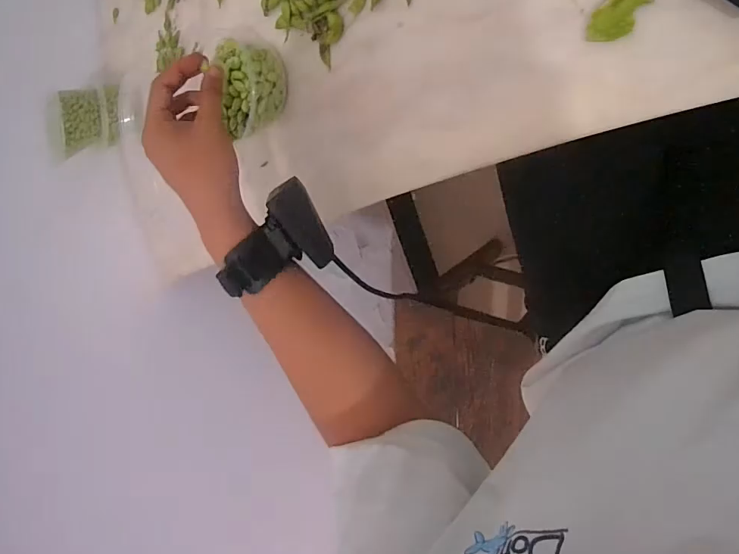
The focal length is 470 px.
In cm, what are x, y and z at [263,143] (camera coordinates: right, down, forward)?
(-11.5, -13.3, 46.2)

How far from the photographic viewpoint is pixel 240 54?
37.7 cm

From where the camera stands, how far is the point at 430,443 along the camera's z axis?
0.307 meters

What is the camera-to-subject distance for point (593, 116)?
10.16 inches

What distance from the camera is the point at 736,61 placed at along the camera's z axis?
0.183 metres

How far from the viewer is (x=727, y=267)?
0.895 feet

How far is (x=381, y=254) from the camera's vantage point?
116.4 centimetres

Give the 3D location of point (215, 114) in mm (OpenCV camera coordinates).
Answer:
(-126, -119, 332)

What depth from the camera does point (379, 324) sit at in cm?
115.3

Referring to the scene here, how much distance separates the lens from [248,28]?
0.414 meters

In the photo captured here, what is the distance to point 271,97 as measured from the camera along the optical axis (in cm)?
39.4
